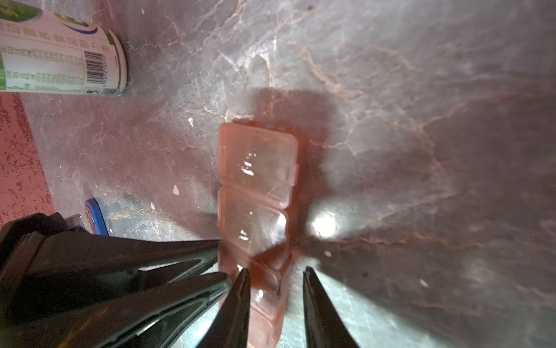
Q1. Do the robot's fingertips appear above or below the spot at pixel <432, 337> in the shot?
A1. above

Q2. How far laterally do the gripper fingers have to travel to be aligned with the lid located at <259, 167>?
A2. 0.5 cm to the left

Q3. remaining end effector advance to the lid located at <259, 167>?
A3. approximately 1.6 cm

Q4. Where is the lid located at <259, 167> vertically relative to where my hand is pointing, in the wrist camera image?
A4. 4.9 cm up

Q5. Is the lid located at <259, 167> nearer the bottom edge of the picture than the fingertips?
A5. no

